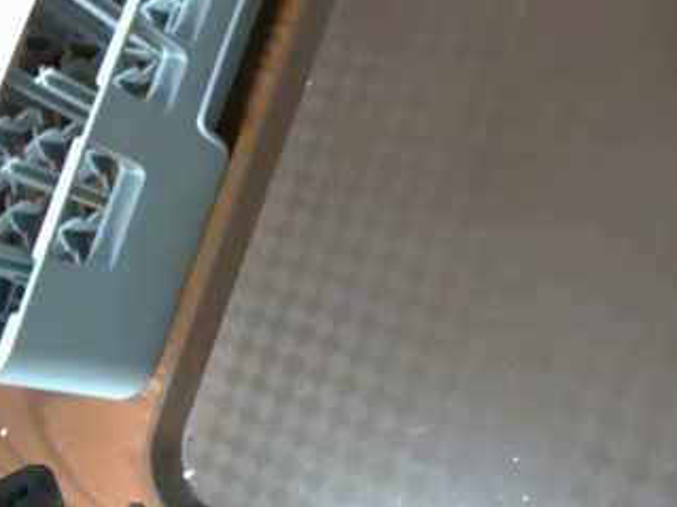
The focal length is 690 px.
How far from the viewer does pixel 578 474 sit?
0.999ft

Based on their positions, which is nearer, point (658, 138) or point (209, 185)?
point (658, 138)

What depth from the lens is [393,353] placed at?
36.0cm

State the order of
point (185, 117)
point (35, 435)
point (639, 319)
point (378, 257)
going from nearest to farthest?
point (639, 319), point (378, 257), point (185, 117), point (35, 435)

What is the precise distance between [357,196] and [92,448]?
233 mm

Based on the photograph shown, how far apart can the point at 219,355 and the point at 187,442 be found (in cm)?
5.4

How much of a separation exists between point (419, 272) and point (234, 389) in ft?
0.420

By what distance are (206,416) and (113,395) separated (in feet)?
0.217

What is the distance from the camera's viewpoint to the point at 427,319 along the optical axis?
1.167 ft

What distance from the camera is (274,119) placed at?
427 millimetres

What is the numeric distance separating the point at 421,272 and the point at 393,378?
5.8cm

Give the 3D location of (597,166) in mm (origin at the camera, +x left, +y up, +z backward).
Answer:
(-129, 43, -333)

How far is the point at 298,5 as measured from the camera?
44.9 cm

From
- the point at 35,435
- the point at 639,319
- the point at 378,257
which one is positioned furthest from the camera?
the point at 35,435

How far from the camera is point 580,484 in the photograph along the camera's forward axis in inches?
11.93

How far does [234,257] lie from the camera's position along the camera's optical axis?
0.420 meters

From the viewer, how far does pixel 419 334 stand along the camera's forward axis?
0.356 meters

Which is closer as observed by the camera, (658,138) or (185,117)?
(658,138)

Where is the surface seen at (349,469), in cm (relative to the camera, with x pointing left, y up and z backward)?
(-0.6, -11.3, -35.7)

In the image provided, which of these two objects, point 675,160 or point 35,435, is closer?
point 675,160

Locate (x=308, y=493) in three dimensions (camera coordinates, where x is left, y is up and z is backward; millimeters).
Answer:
(15, -128, -364)

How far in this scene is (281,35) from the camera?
0.450 metres

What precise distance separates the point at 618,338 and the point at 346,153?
0.599ft
